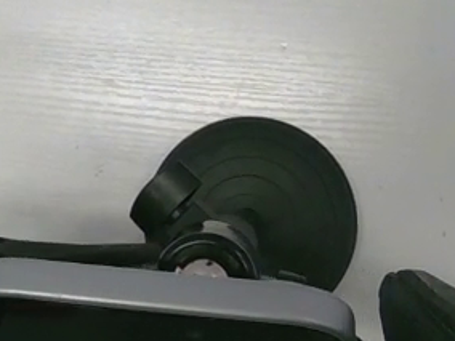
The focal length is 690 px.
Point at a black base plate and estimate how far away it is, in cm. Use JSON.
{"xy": [271, 175], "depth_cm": 35.9}
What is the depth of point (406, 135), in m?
0.362
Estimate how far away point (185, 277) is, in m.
0.121
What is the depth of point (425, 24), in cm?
35.9
